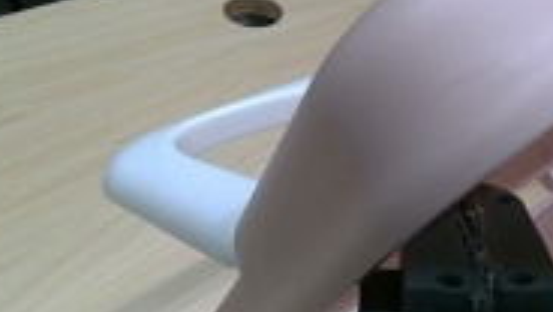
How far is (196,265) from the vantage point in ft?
1.26

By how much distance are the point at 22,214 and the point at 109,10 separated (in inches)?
8.64

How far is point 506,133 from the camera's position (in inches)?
2.81

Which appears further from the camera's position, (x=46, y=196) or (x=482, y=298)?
(x=46, y=196)

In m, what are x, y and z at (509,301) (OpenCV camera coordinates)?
(0.028, 0.018, 0.076)

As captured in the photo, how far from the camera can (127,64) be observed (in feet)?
1.70

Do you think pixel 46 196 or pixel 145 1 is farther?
pixel 145 1

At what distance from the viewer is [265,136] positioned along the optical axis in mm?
468

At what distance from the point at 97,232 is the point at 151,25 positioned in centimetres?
21.5

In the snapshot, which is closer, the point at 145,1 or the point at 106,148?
the point at 106,148

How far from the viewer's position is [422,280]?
0.08 meters

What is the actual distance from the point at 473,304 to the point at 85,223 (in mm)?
354

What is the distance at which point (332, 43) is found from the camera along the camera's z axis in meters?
0.55

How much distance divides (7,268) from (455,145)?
354 millimetres

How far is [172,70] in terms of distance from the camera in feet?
1.69

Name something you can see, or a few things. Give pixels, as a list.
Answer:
- white handle [190, 166]

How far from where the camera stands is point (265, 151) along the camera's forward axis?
1.505 ft

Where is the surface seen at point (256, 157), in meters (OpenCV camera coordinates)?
(-0.011, 0.002, 0.453)
